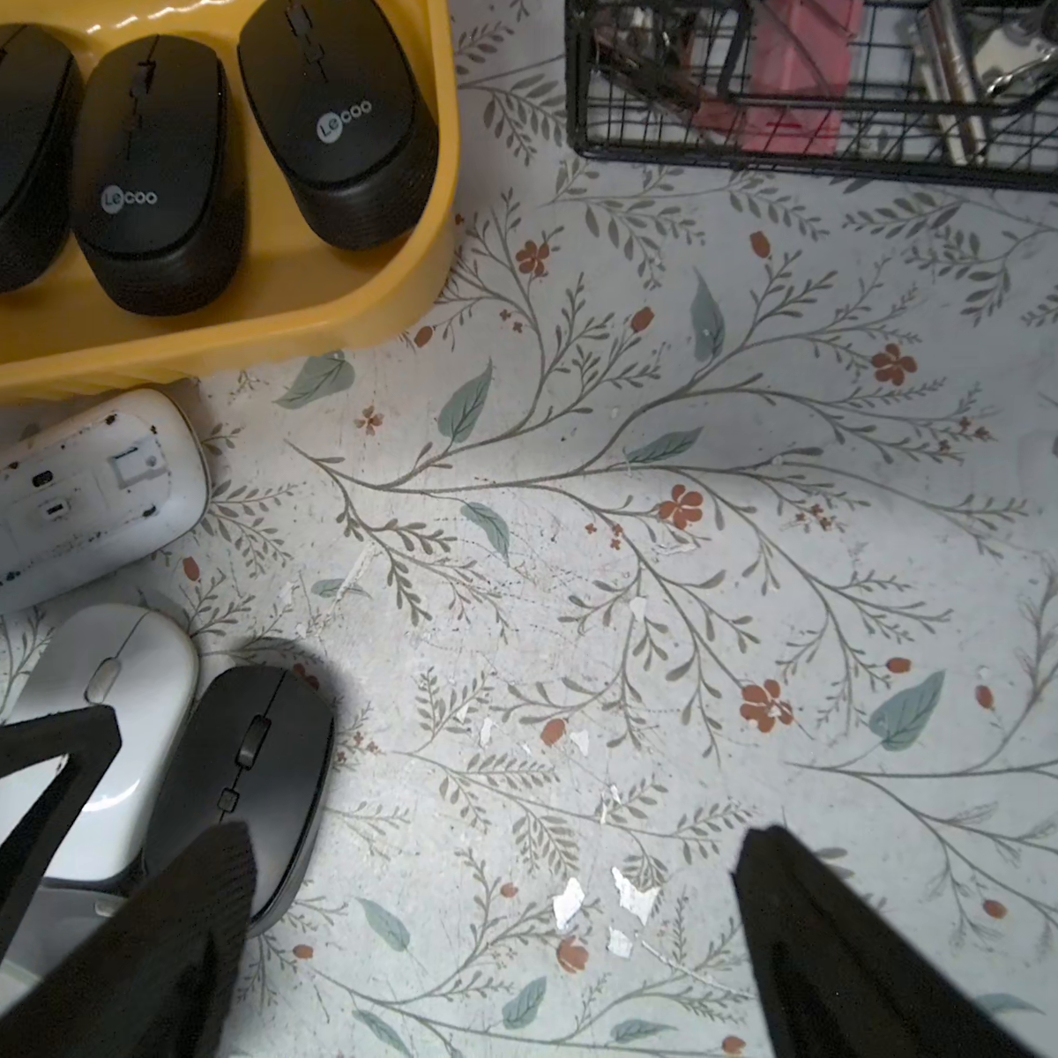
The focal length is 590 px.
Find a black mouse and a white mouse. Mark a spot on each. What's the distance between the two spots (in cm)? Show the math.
Black mouse: at (341, 112), depth ~ 20.6 cm
White mouse: at (117, 659), depth ~ 22.6 cm
Difference across the image ~ 20.3 cm
Depth difference = 22.6 - 20.6 = 2.0 cm
Total distance = sqrt(difference across the image**2 + depth difference**2) = sqrt(20.3**2 + 2.0**2) = 20.4 cm
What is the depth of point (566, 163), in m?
0.233
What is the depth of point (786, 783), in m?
0.224
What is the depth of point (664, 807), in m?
0.228
